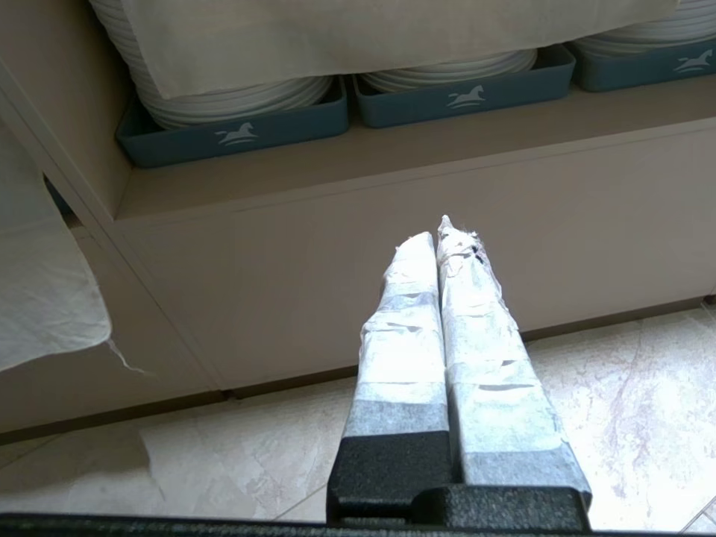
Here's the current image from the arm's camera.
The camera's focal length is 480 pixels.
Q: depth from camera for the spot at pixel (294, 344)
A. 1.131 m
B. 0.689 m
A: B. 0.689 m
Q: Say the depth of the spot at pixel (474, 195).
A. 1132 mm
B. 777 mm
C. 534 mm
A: C. 534 mm
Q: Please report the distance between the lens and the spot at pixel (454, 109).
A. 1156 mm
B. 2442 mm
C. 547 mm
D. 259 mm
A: C. 547 mm
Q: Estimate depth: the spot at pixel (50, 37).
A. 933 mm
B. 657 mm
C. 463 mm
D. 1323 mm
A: C. 463 mm
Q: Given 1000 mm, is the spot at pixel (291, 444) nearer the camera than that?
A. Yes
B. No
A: A. Yes
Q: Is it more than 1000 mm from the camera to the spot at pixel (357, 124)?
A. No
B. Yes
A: A. No
